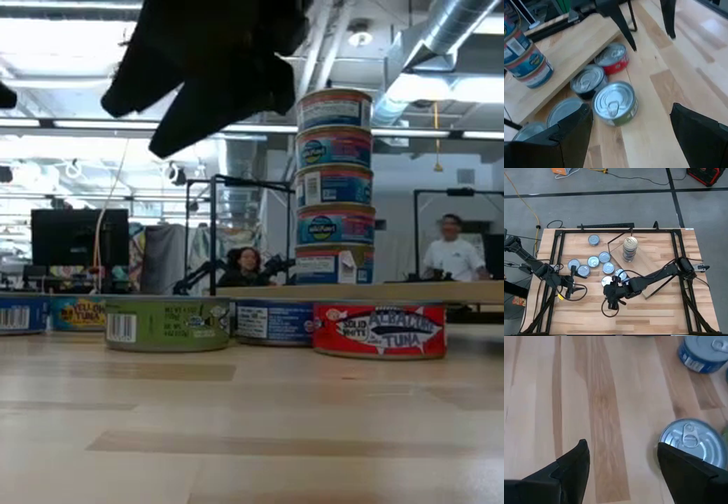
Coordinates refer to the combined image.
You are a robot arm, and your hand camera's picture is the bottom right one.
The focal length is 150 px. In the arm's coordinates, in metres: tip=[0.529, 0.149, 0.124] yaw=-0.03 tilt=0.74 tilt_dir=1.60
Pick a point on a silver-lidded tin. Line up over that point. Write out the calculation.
Silver-lidded tin: pixel (692, 441)
Spot straight below the gripper: (622, 465)
Offset right in the picture ~ 0.090 m
Offset up in the picture ~ 0.027 m
Picture right, in the arm's axes = (cos(yaw), sin(yaw)) = (cos(-0.03), sin(-0.03)) = (1.000, -0.030)
Picture up, in the arm's axes = (-sin(yaw), cos(yaw)) = (0.030, 1.000)
Move = offset right * picture right + offset up * picture up = 0.090 * (1.000, -0.030) + 0.027 * (0.030, 1.000) = (0.091, 0.024) m
New position = tip + move = (0.529, 0.149) + (0.091, 0.024) = (0.620, 0.173) m
Distance to move = sqrt(0.091**2 + 0.024**2) = 0.094 m
Already lined up (within 0.02 m)? 0.094 >= 0.02, so no
